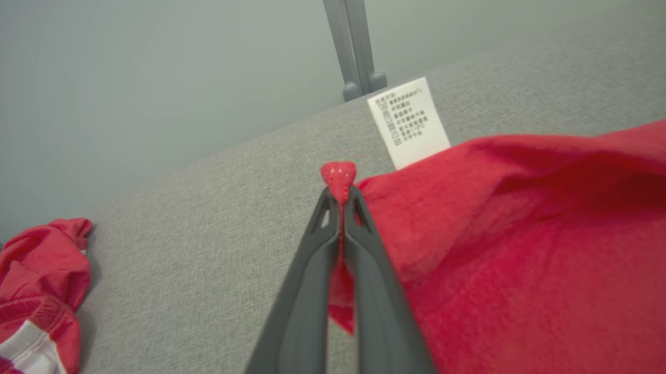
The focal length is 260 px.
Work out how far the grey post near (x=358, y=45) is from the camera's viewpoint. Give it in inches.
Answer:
~21.7 in.
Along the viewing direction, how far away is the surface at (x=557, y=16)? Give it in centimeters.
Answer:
~61.6 cm.
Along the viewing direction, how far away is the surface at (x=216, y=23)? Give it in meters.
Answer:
~0.456 m.
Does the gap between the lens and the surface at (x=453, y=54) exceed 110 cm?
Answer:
No.
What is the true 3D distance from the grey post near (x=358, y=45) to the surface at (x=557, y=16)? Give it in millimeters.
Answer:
~522 mm.
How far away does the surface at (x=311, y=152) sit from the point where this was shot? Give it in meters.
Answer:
~0.252 m.
